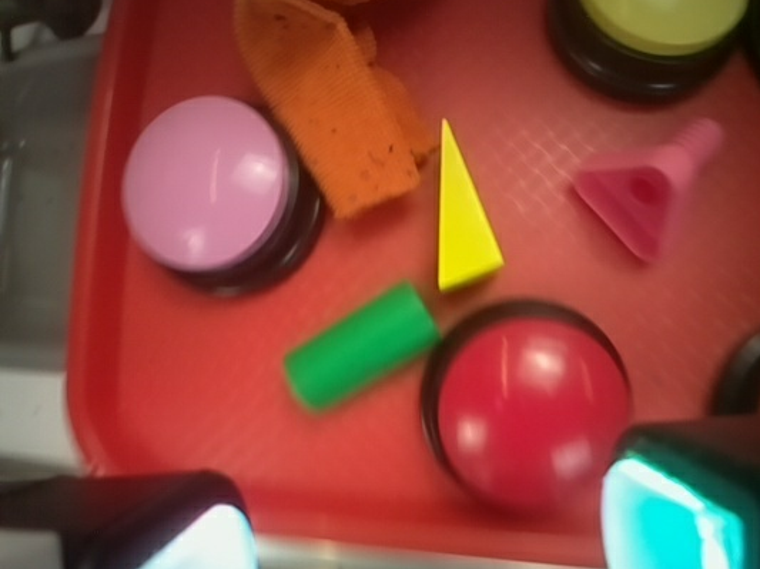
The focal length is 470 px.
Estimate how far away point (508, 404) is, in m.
0.171
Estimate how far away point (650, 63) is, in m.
0.181
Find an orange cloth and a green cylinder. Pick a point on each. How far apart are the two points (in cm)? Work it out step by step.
Orange cloth: at (350, 117), depth ≈ 18.0 cm
Green cylinder: at (391, 330), depth ≈ 18.3 cm
Gap across the image ≈ 8.4 cm
Depth gap = 18.3 - 18.0 = 0.3 cm
Distance = √(gap across the image² + depth gap²) = √(8.4² + 0.3²) = 8.4 cm
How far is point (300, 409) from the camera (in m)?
0.208
